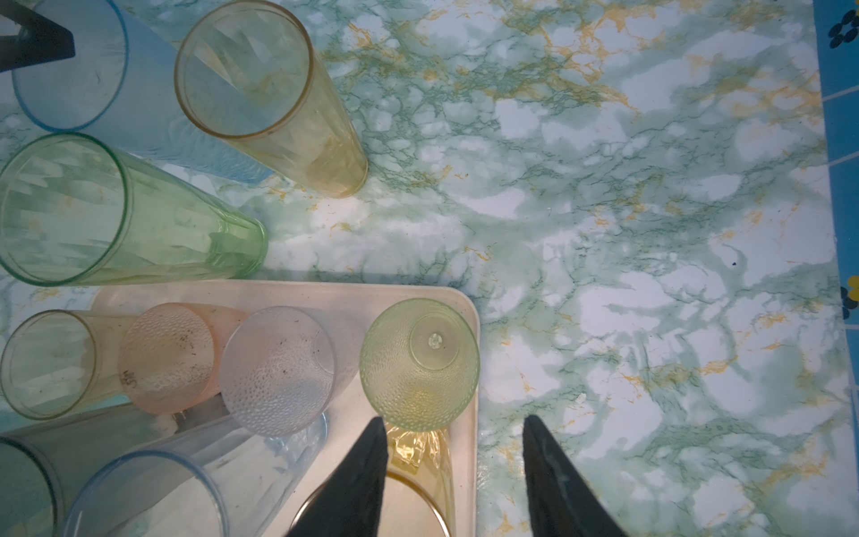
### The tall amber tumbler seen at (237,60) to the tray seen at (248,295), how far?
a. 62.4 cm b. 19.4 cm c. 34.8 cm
b

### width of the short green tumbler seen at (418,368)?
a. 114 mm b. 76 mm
b

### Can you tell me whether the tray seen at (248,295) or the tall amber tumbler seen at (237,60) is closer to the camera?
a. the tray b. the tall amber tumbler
b

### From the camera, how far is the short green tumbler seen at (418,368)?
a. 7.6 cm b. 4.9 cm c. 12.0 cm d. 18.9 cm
d

